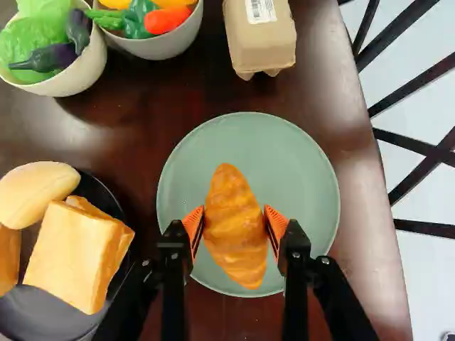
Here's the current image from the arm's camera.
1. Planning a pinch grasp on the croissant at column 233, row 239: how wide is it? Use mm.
60 mm.
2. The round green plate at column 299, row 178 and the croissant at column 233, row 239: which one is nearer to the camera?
The croissant.
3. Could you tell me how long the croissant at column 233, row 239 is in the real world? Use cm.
11.0 cm.
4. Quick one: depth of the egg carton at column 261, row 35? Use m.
0.221 m.
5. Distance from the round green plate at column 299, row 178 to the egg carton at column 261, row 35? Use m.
0.200 m.
